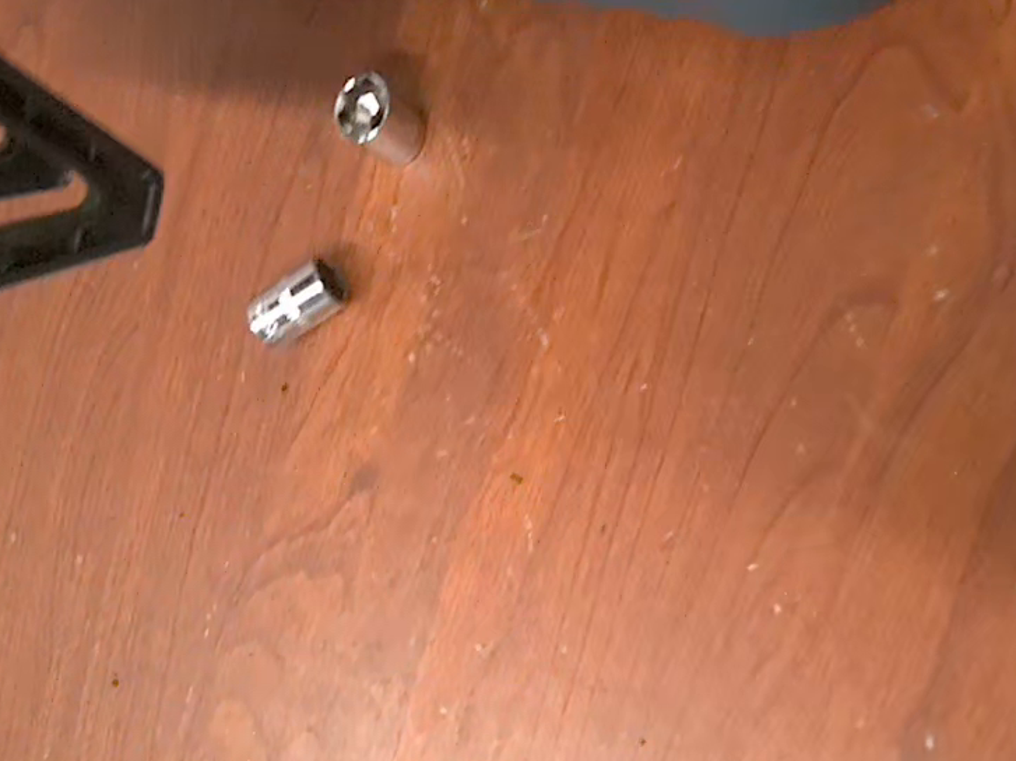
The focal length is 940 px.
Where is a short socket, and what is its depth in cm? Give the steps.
Location: (379, 126)
Edges: (344, 86), (416, 158)
Size in pixels = sqrt((416 - 344)^2 + (158 - 86)^2) = 102 px
Actual size ≈ 2.5 cm
Depth = focal length * actual size / size in pixels = 940 * 2.5 / 102 = 23.0 cm
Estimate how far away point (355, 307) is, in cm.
26.2
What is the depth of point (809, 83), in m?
0.210
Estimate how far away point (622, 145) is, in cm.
22.9
